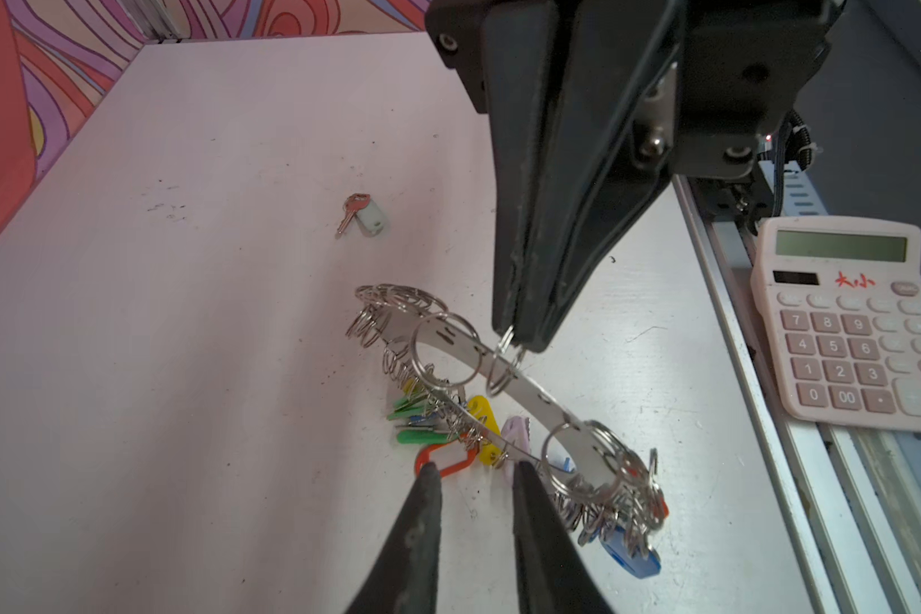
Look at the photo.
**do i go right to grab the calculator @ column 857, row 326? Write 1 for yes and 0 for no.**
1

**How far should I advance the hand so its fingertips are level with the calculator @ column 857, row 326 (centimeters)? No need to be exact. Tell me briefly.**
Around 17 cm to go.

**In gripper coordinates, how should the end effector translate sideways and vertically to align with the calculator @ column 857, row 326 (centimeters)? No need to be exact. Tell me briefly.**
It's 28 cm right and 7 cm down.

